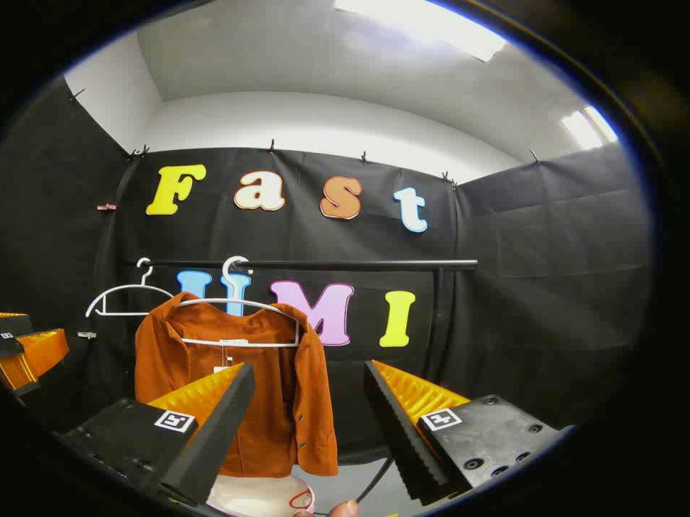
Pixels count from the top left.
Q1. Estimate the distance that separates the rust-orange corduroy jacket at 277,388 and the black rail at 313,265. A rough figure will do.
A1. 333 mm

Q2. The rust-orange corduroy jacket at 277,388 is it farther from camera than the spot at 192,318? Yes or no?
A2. Yes

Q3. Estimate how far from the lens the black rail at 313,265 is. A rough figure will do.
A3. 366 mm

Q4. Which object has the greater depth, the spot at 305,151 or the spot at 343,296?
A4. The spot at 305,151

